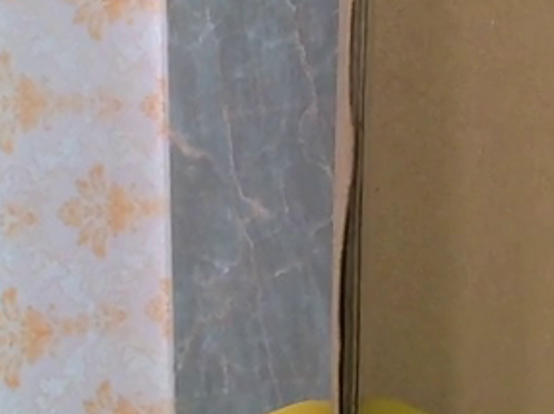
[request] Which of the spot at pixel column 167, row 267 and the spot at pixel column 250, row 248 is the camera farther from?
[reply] the spot at pixel column 167, row 267
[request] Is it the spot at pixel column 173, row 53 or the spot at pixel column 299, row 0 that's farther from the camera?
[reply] the spot at pixel column 173, row 53
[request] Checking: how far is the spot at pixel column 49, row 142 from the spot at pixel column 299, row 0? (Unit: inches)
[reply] 7.2in
